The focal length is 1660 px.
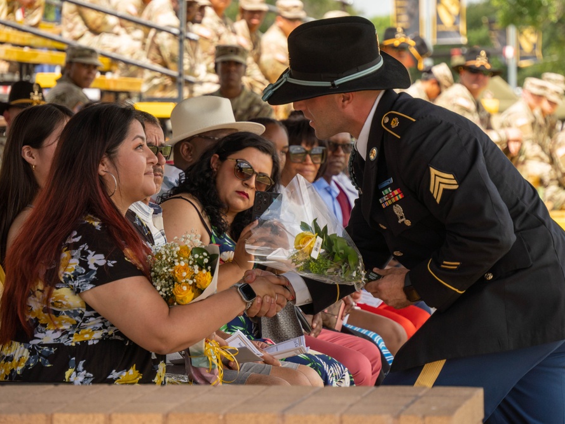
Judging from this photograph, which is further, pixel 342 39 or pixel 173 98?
pixel 173 98

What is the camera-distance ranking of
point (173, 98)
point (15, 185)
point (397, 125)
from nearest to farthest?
1. point (397, 125)
2. point (15, 185)
3. point (173, 98)

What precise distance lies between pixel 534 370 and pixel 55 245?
73.7 inches

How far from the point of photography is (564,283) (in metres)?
5.81

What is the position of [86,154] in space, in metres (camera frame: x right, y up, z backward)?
(-0.68, 0.20, -5.74)

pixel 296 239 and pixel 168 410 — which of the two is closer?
pixel 168 410

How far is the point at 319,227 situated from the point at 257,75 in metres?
15.8

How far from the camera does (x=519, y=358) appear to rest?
5797 mm

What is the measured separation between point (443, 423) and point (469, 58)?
20826mm

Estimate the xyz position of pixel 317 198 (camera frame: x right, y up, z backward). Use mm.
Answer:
(139, 55, -6566)

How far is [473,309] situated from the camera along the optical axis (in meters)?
5.81

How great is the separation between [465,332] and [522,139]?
17.9 meters

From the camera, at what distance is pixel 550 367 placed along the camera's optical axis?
19.9 ft

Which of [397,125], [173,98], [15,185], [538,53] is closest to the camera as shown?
[397,125]

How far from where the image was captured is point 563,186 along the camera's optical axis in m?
23.7

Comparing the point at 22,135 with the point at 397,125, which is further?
the point at 22,135

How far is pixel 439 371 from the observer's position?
5840 mm

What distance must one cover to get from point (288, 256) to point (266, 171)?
2585 mm

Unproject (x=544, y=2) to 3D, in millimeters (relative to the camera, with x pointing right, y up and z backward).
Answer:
(5018, 4009, -31644)

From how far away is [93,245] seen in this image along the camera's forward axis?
5.38 m

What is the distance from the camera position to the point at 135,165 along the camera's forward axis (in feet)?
19.5

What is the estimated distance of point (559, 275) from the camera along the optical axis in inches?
229

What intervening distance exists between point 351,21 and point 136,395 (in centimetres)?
235
